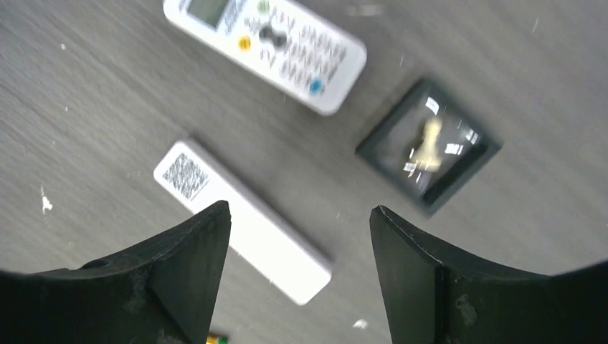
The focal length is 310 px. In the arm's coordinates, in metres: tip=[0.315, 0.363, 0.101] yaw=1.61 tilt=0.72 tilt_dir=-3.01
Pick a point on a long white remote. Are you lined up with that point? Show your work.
Long white remote: at (191, 175)
Spot straight below the gripper: (310, 176)
Gap right in the picture: about -0.083 m
Gap up in the picture: about 0.003 m
Picture right, in the arm's axes = (cos(yaw), sin(yaw)) = (cos(1.61), sin(1.61)) = (-0.039, 0.999)
Picture up, in the arm's axes = (-sin(yaw), cos(yaw)) = (-0.999, -0.039)
Move = gap right * picture right + gap up * picture up = -0.083 * (-0.039, 0.999) + 0.003 * (-0.999, -0.039) = (0.000, -0.083) m
Target = tip + move = (0.315, 0.363) + (0.000, -0.083) = (0.315, 0.280) m
Length of the move = sqrt(0.000^2 + (-0.083)^2) = 0.083 m
Lined up (within 0.02 m)? 0.083 >= 0.02, so no
